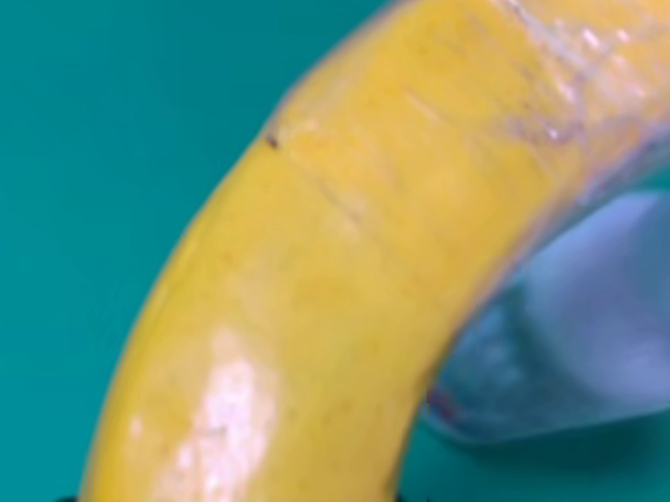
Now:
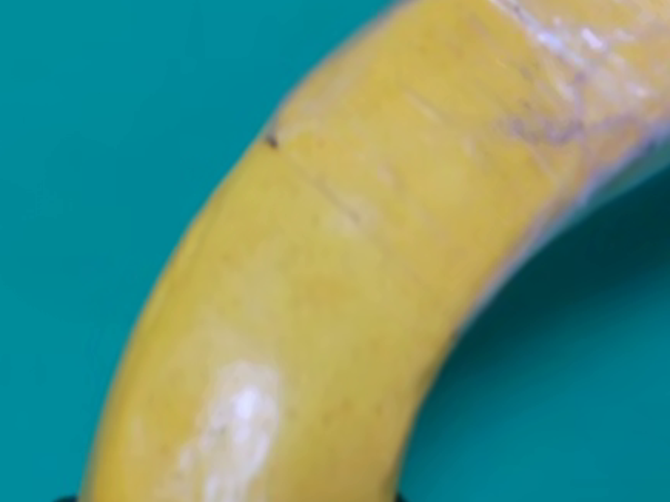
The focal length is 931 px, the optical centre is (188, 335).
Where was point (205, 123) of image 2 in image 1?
out of view
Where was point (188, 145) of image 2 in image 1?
out of view
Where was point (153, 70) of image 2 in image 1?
out of view
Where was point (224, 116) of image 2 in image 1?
out of view
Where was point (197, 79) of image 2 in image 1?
out of view
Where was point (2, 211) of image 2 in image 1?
out of view
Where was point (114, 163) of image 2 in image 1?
out of view
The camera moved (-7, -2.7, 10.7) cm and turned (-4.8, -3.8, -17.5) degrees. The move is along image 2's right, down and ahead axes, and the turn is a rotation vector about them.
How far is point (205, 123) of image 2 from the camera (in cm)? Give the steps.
In image 1: out of view, so can't triangulate
Estimated depth: about 20.3 cm
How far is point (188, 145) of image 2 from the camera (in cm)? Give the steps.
In image 1: out of view, so can't triangulate
Estimated depth: about 20.2 cm
